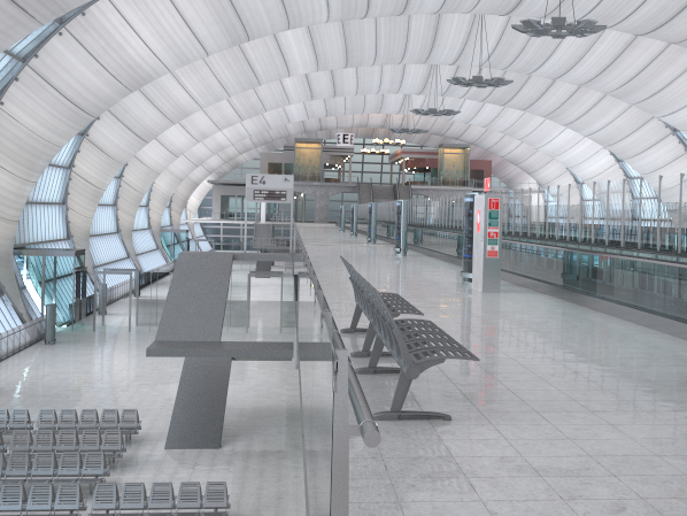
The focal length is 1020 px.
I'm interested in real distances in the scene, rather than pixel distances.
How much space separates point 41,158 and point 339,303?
3641 centimetres

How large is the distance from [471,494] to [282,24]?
46.2 meters

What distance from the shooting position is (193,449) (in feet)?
90.9

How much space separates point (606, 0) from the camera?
48.1 metres

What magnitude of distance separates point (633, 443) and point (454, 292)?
12225mm

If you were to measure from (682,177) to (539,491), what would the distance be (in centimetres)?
1211

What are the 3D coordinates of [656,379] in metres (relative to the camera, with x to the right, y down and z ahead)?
(2.78, 1.09, 8.90)

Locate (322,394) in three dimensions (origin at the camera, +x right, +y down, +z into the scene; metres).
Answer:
(-0.07, 0.44, 3.36)

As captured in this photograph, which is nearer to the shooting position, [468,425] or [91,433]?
[468,425]

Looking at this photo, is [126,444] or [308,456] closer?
[308,456]

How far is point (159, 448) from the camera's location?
27.8 meters

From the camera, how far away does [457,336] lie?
39.1 feet

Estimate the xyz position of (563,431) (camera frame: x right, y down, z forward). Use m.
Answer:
(1.46, 1.15, 6.72)

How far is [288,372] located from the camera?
134 feet

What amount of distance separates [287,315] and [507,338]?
139 ft

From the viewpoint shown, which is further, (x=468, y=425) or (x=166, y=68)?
(x=166, y=68)

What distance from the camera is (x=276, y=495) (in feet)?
76.5

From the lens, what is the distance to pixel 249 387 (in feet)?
122

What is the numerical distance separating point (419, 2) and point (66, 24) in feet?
54.3

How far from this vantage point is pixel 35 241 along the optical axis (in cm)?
5823

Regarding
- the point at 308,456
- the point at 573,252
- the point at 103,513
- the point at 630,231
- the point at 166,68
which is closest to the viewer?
the point at 308,456

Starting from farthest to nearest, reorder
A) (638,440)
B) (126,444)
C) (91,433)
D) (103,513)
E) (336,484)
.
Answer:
(126,444) → (91,433) → (103,513) → (638,440) → (336,484)

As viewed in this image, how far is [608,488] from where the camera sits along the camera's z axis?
209 inches
